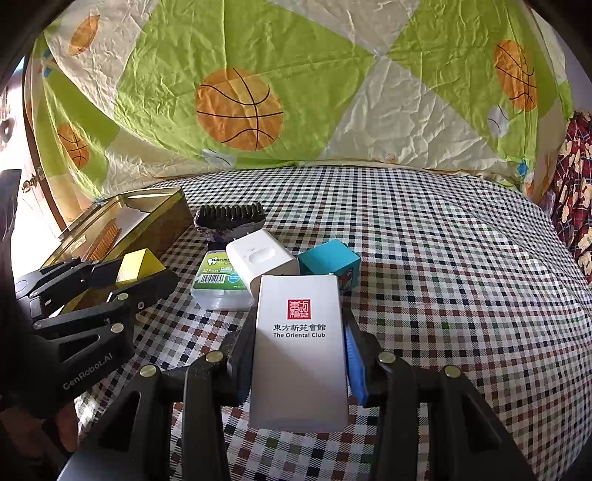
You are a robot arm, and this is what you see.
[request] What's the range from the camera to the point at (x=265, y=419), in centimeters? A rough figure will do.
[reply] Roughly 7 centimeters.
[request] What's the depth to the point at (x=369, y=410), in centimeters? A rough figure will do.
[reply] Roughly 11 centimeters.
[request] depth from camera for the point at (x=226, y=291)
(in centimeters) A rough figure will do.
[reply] Roughly 16 centimeters.
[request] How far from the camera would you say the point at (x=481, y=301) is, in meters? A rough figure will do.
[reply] Roughly 0.15 meters.
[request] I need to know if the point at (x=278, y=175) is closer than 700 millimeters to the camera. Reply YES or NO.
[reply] YES.
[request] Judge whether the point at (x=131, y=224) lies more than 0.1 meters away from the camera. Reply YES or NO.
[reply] YES.
